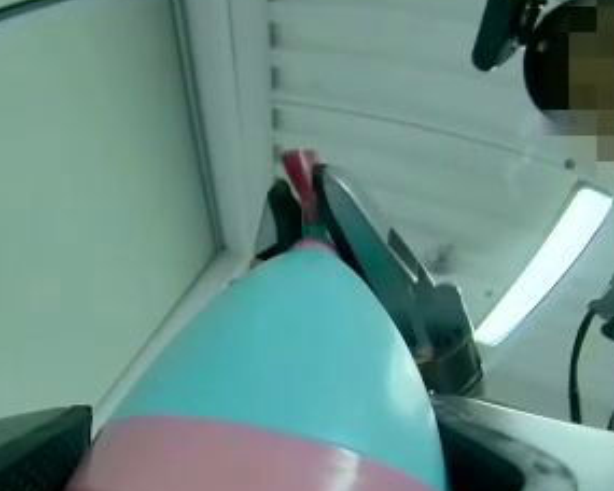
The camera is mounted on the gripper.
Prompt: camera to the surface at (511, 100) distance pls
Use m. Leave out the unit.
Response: 1.42

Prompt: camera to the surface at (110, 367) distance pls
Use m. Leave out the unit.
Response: 1.55

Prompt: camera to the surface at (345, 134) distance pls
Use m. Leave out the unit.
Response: 1.85

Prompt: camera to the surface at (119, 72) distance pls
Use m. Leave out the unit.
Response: 1.09

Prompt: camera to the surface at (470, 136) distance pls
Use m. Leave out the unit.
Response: 1.62

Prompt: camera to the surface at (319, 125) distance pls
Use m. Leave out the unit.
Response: 1.86

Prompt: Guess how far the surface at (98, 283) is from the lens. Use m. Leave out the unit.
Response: 1.31

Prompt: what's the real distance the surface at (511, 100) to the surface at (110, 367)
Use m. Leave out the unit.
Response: 2.50

